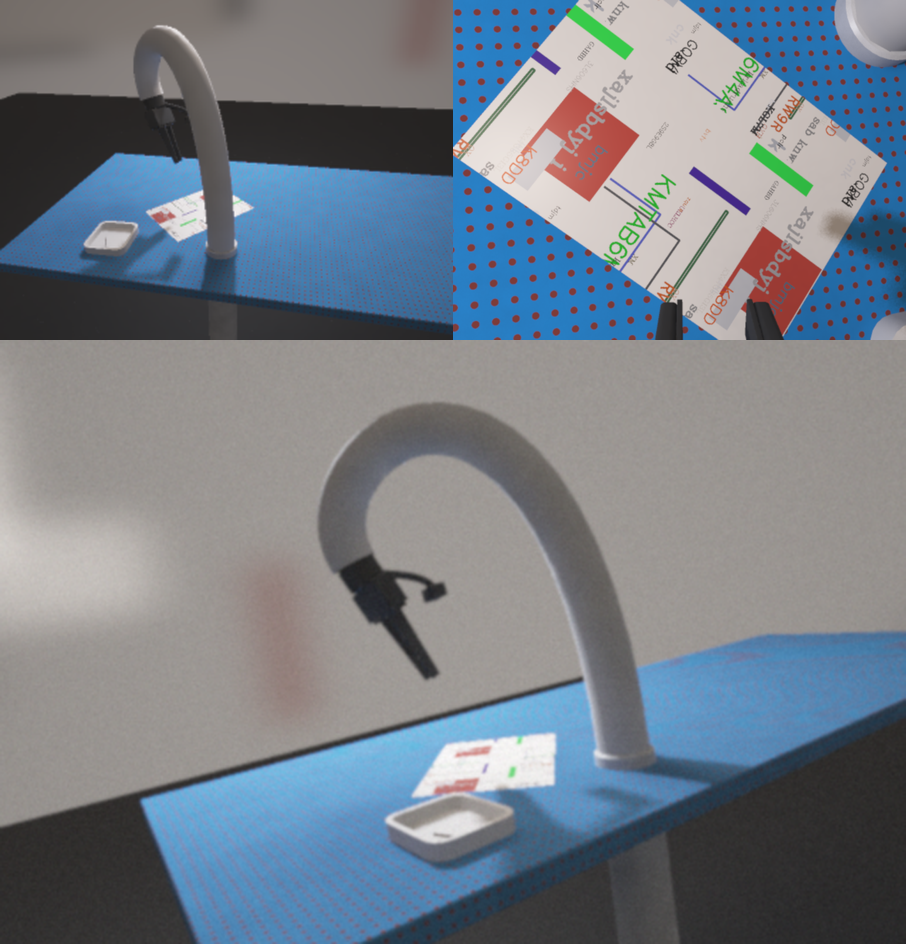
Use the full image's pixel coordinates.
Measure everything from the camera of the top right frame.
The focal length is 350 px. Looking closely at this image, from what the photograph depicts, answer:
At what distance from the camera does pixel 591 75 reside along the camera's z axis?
28.1 centimetres

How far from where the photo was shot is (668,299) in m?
0.276

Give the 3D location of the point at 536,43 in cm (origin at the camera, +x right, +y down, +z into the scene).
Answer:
(-11.3, -10.0, 27.7)

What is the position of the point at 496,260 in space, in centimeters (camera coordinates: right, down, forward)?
(-13.6, 6.7, 25.9)

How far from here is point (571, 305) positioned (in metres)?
0.265

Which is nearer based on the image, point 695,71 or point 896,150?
point 695,71

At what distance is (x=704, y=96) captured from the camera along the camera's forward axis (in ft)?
0.968

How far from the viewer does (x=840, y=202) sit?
30.7cm

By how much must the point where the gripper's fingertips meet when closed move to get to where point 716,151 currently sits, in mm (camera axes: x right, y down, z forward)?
(19, -67, 169)

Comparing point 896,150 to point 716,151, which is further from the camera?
point 896,150

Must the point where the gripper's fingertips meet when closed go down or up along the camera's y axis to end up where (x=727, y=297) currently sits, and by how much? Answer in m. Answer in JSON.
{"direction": "down", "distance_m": 0.051}

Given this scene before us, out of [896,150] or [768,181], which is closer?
[768,181]

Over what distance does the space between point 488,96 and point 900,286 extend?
0.379m

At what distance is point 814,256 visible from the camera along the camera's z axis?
0.980 ft

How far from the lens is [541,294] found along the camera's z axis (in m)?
0.262

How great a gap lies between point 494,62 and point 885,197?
0.348 meters

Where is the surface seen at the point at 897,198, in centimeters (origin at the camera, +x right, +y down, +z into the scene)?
(19.7, 2.6, 31.6)

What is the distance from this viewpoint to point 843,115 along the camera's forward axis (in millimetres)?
314

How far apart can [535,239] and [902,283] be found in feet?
1.030

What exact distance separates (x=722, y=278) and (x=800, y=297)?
0.070 metres

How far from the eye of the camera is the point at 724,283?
284 mm

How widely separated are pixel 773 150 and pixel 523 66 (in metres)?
0.214

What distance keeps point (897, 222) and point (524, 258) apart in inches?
12.48

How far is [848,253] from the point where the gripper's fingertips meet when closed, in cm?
22.6
